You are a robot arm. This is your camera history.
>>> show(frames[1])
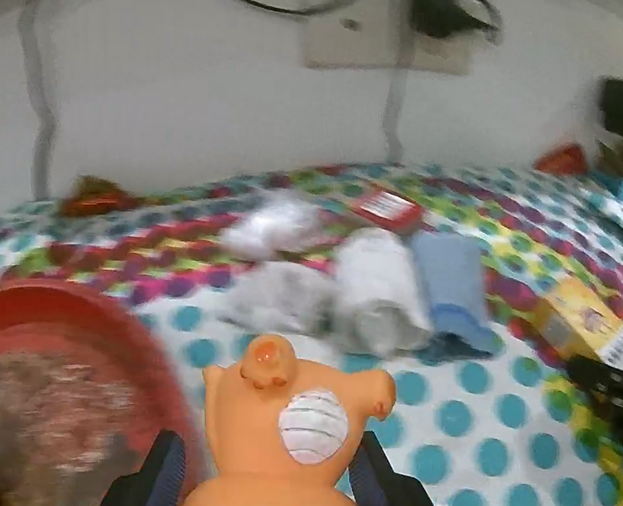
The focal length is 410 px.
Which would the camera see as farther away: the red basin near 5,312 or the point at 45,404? the red basin near 5,312
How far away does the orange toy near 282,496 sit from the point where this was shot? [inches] 3.0 inches
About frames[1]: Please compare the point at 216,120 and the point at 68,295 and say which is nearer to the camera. the point at 68,295
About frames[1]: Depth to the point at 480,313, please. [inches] 10.2 inches
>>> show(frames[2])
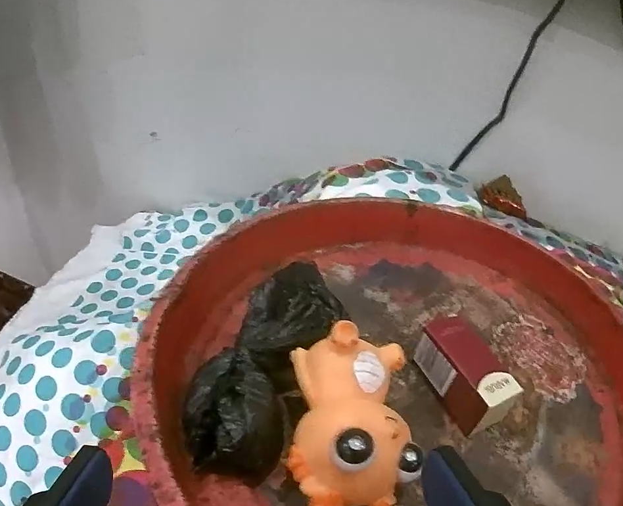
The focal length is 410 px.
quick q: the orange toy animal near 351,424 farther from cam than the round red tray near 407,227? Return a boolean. false
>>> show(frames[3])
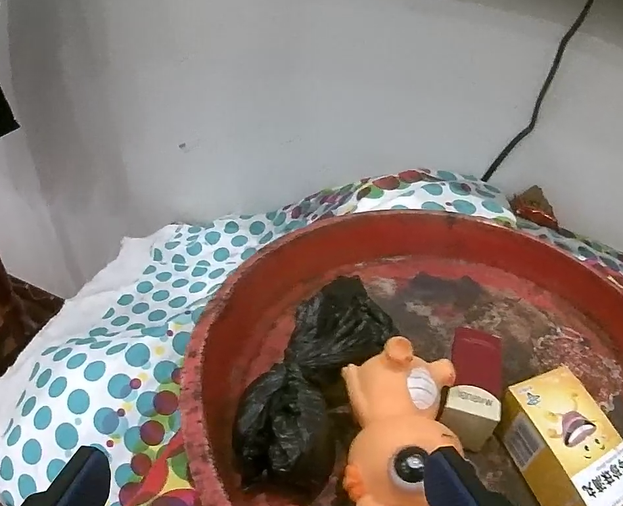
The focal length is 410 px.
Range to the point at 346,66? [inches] 18.3 inches
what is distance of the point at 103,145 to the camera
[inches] 27.0 inches
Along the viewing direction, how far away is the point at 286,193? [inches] 23.2 inches
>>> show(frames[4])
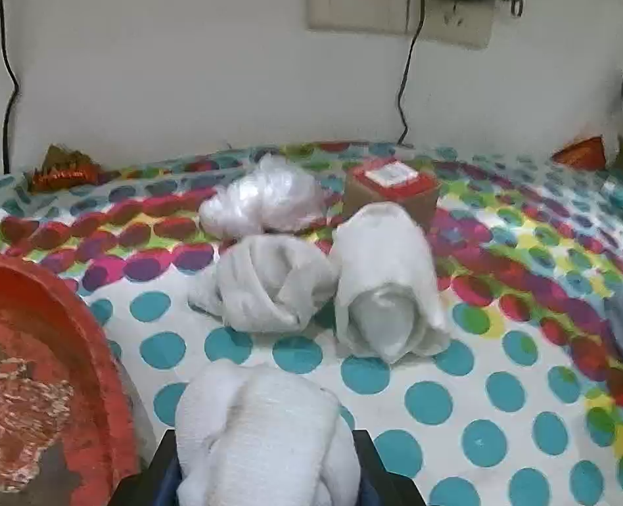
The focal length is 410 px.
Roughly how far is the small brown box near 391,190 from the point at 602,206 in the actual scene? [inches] 11.7 inches
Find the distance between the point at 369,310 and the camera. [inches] 6.8 inches
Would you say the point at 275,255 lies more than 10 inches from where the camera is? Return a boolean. false
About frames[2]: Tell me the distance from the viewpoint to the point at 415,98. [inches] 17.7 inches
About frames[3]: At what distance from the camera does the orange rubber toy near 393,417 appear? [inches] 5.9 inches
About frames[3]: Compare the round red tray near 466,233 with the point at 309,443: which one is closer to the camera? the point at 309,443
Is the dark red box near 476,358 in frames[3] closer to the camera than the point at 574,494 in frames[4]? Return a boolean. false
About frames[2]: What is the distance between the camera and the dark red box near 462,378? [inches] 7.5 inches
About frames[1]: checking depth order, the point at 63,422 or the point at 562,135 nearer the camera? the point at 63,422
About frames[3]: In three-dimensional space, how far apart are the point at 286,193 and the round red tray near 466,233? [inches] 12.6 inches
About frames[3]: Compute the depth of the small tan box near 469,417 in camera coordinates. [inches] 6.6 inches
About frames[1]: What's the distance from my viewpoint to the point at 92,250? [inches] 13.2 inches
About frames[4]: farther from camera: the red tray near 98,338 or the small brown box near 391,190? the small brown box
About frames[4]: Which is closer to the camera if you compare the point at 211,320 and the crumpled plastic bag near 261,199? the point at 211,320
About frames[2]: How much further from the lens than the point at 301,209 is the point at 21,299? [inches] 27.2 inches
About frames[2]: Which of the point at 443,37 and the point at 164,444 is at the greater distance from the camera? the point at 443,37
